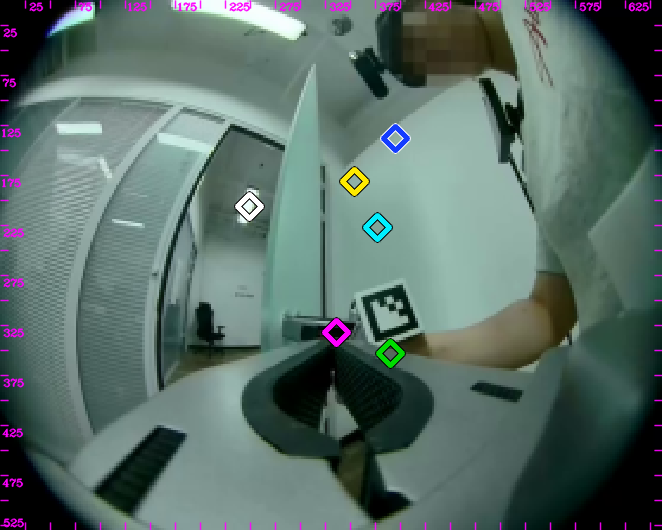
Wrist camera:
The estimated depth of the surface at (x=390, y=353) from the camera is 7.8cm.
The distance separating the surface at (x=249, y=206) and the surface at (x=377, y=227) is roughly 236.7cm.
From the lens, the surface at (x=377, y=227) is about 104.8cm away.
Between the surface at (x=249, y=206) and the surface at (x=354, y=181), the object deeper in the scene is the surface at (x=249, y=206).
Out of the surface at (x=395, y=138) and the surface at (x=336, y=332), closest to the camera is the surface at (x=336, y=332).
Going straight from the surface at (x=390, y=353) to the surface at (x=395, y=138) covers 152.3cm.
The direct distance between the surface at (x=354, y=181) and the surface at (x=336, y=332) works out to 141.5cm.
